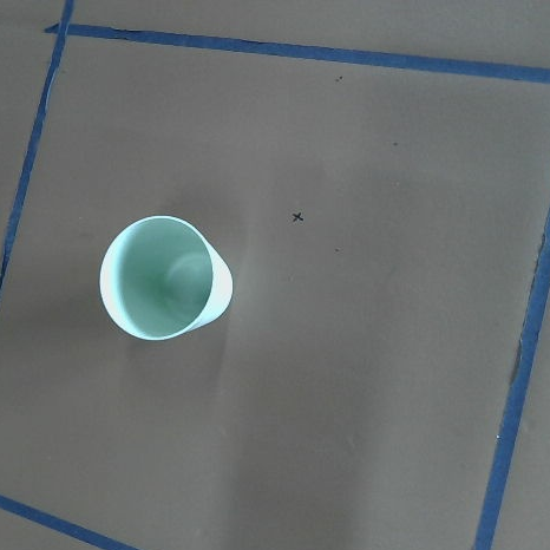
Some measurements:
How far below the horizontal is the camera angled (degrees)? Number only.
78
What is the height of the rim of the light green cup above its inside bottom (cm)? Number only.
8.0
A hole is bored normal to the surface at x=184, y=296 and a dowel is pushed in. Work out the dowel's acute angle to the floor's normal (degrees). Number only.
4
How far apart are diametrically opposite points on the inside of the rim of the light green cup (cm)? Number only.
7.1
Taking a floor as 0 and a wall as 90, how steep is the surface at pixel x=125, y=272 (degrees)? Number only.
88
